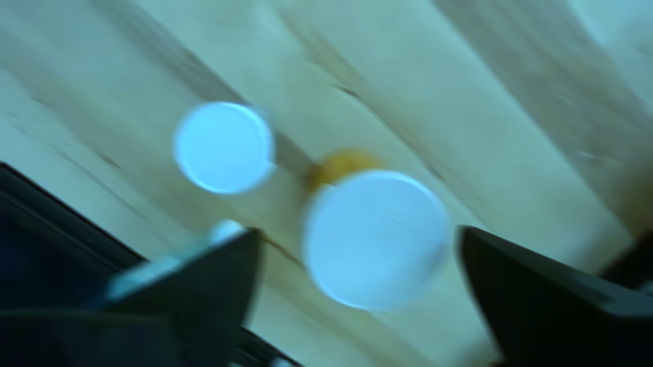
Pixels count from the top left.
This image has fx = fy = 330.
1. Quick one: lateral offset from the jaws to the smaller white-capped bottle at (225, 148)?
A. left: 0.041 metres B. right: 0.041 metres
A. left: 0.041 metres
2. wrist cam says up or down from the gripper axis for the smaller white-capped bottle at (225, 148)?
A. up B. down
A. up
